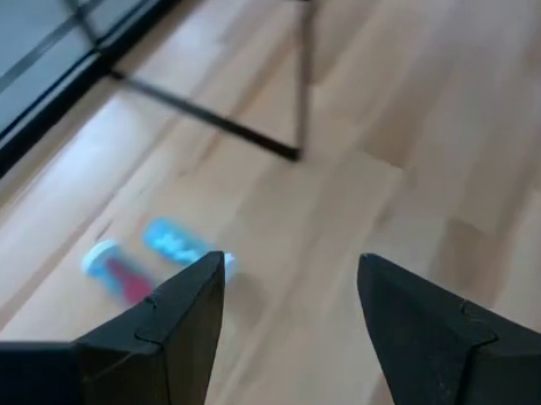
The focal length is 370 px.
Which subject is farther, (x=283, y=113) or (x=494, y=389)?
(x=283, y=113)

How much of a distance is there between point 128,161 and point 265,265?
137 millimetres

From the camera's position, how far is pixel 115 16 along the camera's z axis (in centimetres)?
34.3

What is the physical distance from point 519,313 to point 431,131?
0.14 m

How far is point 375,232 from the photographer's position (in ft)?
0.83

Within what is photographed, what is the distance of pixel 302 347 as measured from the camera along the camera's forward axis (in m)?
0.22

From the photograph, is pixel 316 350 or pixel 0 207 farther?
pixel 0 207

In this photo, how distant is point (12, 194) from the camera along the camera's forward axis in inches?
10.87

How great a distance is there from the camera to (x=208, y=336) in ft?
0.27

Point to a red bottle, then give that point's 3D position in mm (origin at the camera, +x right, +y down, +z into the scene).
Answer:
(113, 272), at (-105, 47, 246)

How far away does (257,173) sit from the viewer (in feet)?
0.91

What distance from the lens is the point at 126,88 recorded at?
323 mm

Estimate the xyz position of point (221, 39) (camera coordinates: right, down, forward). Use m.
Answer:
(-0.046, -0.152, 0.346)

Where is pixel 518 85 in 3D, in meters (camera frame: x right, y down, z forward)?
(0.202, -0.095, 0.304)

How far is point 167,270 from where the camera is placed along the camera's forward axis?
245 millimetres

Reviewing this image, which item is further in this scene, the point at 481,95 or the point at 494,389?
the point at 481,95

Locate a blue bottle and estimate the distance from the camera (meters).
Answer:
(176, 240), 0.250 meters

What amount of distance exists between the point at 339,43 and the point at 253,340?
0.865 feet

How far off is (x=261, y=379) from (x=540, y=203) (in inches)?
8.65
